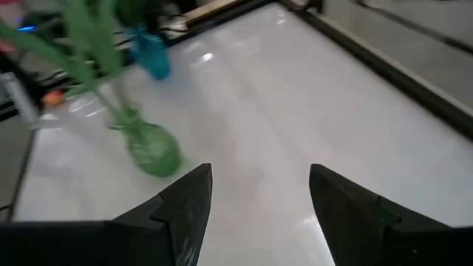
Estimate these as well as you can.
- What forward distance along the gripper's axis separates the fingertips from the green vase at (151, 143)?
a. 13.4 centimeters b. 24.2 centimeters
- b
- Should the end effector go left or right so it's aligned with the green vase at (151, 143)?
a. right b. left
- b
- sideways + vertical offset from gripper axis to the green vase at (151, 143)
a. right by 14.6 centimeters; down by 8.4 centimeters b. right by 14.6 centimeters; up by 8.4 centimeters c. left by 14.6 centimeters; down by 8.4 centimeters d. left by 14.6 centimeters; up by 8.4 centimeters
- c
